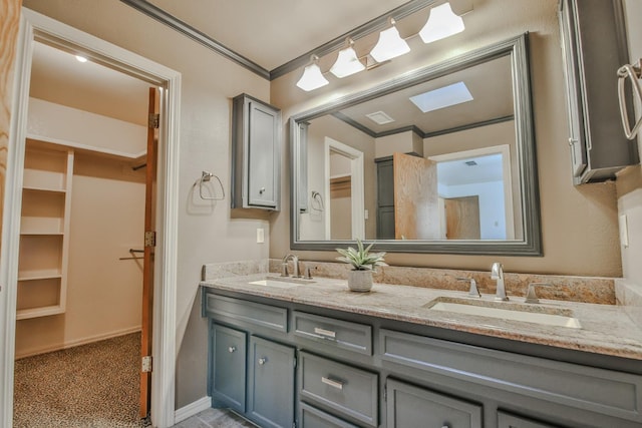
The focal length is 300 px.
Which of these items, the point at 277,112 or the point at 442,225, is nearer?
the point at 442,225

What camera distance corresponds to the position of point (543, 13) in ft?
4.69

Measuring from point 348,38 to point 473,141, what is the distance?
1.05 m

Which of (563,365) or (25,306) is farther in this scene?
(25,306)

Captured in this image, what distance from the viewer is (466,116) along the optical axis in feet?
5.36

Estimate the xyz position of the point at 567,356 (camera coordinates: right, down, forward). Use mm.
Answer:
(674, 390, 831)

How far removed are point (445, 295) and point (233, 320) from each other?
1185 millimetres

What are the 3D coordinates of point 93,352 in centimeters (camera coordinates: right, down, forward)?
(-214, 131, 287)

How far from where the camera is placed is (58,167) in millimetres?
2994

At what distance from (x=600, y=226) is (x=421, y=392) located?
103cm

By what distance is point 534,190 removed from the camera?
1.40 metres

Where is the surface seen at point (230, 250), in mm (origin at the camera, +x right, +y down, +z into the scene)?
(-658, 262, 2199)

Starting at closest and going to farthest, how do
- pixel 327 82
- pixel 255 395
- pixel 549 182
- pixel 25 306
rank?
pixel 549 182 < pixel 255 395 < pixel 327 82 < pixel 25 306

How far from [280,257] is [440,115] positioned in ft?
4.99

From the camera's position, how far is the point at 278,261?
7.91ft

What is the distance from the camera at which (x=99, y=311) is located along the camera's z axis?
3.22 m

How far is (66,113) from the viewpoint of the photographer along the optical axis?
3023 mm

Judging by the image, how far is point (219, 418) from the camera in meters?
1.83

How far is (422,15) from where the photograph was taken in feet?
5.87

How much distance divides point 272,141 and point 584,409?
2.22 metres

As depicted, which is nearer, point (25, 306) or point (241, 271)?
point (241, 271)

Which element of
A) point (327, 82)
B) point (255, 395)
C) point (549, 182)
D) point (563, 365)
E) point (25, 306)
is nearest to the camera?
point (563, 365)

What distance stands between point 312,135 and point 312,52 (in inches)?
24.1
